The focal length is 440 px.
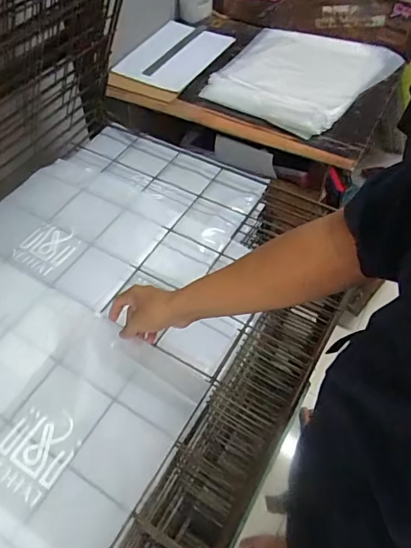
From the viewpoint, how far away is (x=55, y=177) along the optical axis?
0.866 meters

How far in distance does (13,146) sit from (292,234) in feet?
1.869

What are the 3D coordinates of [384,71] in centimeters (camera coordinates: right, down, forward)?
(46.1, -52.5, 116.8)

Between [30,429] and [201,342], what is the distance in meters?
0.268

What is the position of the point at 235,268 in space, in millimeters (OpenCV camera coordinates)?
(36, -6, 527)

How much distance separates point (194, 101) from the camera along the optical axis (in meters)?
1.095

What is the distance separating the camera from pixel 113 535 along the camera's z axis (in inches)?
20.22

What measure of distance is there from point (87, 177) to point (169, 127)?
1.922 feet

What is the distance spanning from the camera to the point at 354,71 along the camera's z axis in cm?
112.1

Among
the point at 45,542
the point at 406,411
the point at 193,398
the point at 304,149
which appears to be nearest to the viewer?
the point at 406,411

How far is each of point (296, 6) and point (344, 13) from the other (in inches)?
5.17

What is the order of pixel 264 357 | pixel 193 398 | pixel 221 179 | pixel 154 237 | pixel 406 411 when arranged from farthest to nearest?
pixel 221 179 > pixel 154 237 > pixel 264 357 > pixel 193 398 > pixel 406 411

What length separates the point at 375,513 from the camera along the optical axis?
0.389 m

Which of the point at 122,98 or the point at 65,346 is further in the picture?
the point at 122,98

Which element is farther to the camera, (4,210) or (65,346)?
(4,210)

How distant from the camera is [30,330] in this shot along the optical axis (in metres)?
0.658

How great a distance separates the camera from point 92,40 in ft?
2.590

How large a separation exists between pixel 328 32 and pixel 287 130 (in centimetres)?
42.8

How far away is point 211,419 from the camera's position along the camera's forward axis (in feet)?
2.198

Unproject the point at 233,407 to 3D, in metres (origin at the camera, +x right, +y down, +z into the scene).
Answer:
(0.042, 0.202, 0.675)

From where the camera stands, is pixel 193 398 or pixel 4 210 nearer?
pixel 193 398

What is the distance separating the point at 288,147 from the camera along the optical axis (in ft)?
3.383

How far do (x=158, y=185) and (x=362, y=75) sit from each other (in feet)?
2.150
